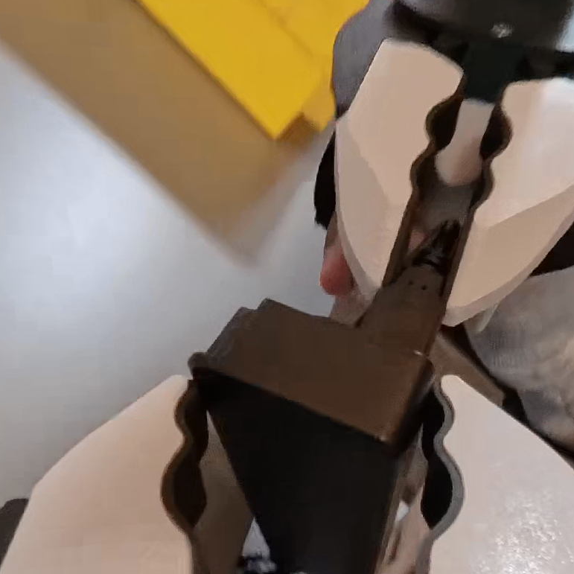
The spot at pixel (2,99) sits 27 centimetres from the camera.
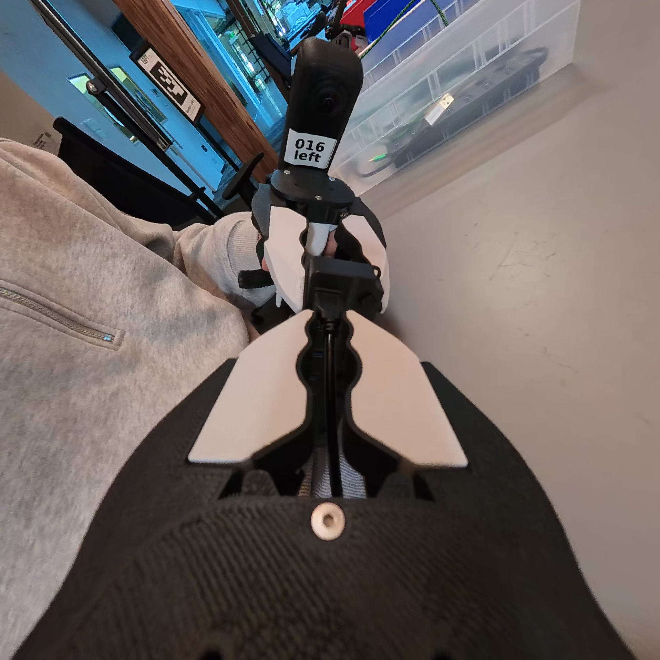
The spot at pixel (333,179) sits 25 centimetres from the camera.
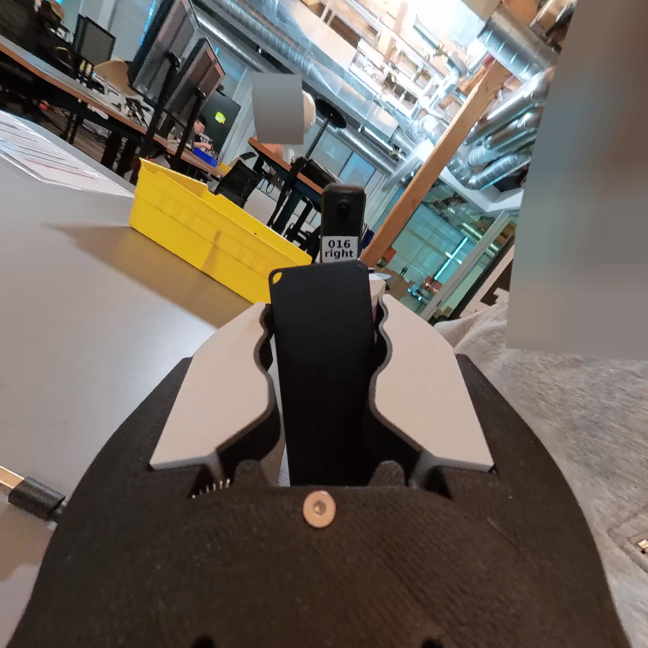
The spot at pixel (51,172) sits 44 centimetres from the camera.
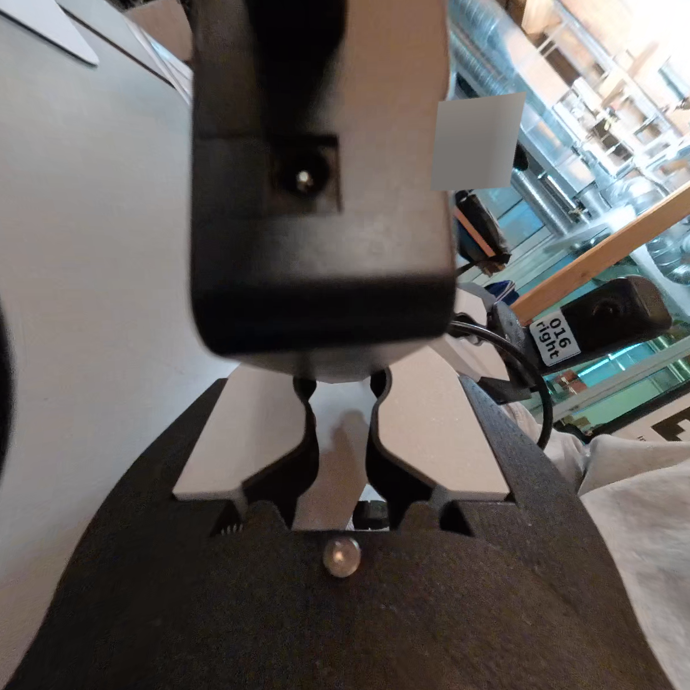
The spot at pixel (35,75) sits 24 centimetres from the camera.
